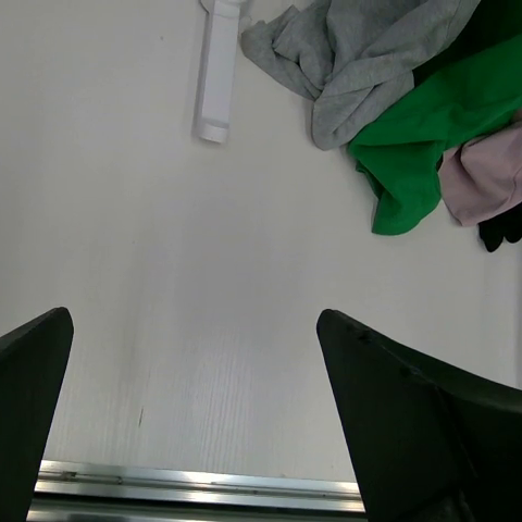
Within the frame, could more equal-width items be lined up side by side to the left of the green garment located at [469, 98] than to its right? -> yes
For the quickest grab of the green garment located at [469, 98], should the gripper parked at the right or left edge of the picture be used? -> right
